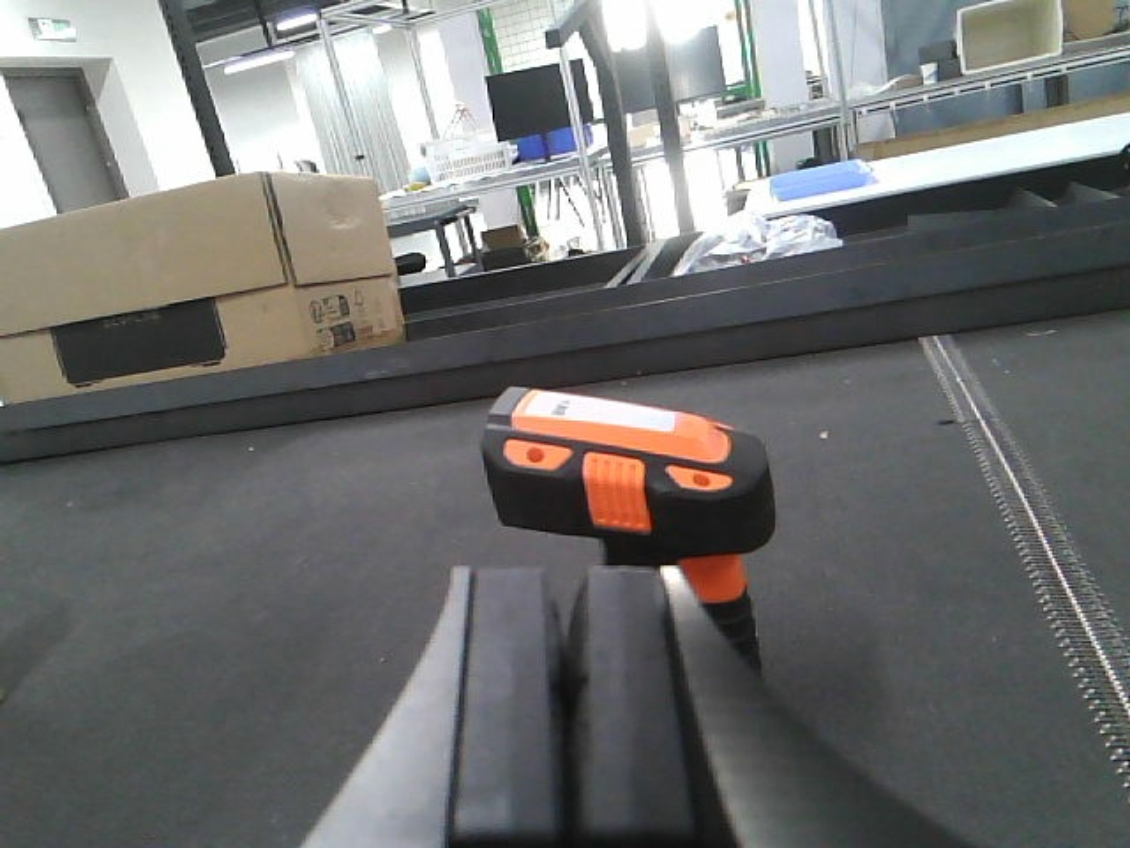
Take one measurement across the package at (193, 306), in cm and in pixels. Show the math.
Physical size: about 21.7 cm
Edge pixels: (174, 191), (204, 371)
Apparent size = sqrt((204 - 174)^2 + (371 - 191)^2) = 182 px
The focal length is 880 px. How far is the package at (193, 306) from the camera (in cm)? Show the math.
Depth = focal length * physical size / apparent size = 880 * 21.7 / 182 = 104.9 cm
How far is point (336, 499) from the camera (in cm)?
80.3
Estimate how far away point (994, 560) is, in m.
0.485
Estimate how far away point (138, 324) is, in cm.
108.2
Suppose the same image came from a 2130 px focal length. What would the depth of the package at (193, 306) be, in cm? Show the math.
Depth = focal length * physical size / apparent size = 2130 * 21.7 / 182 = 254.0 cm
